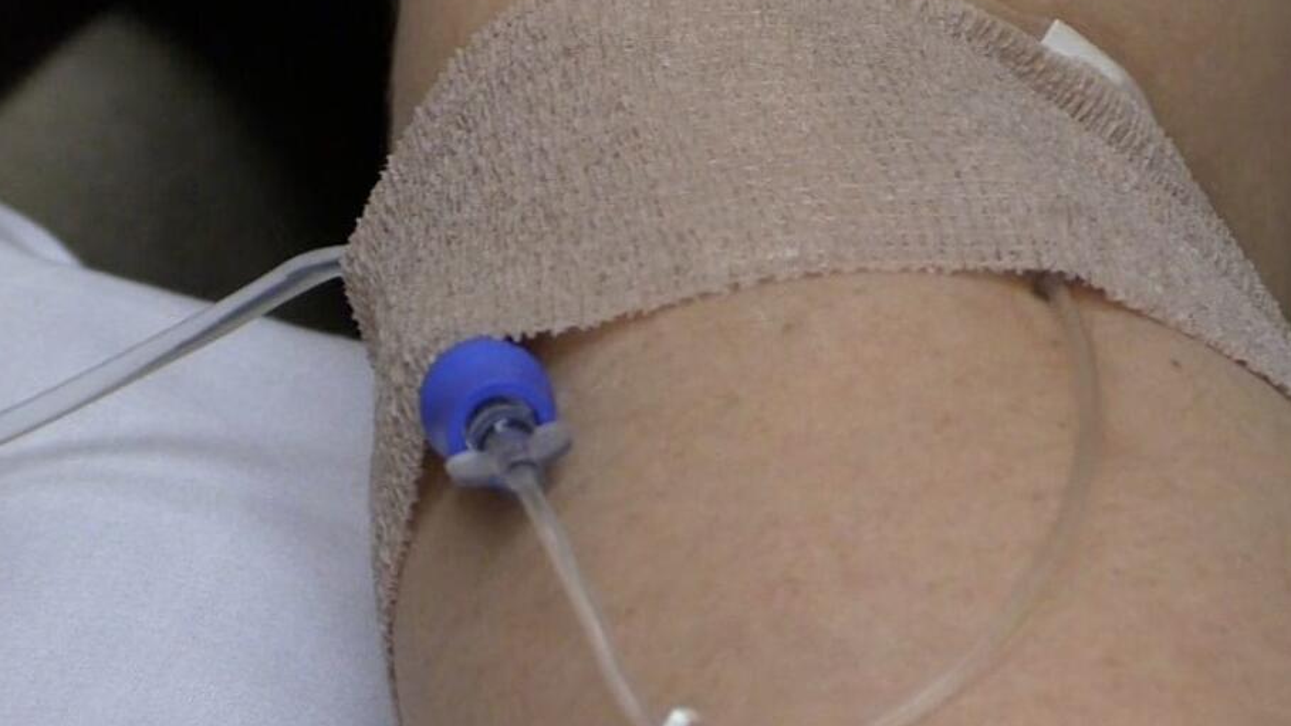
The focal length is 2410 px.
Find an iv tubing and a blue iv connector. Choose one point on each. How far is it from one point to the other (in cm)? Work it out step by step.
Iv tubing: at (46, 399), depth ~ 33.6 cm
Blue iv connector: at (490, 411), depth ~ 23.8 cm
Offset in the image plane ~ 6.2 cm
Depth offset = 33.6 - 23.8 = 9.8 cm
Straight-line distance = sqrt(offset in the image plane**2 + depth offset**2) = sqrt(6.2**2 + 9.8**2) = 11.6 cm
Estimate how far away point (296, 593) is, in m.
0.317
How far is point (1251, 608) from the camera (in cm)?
23.2
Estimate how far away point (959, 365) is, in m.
0.240
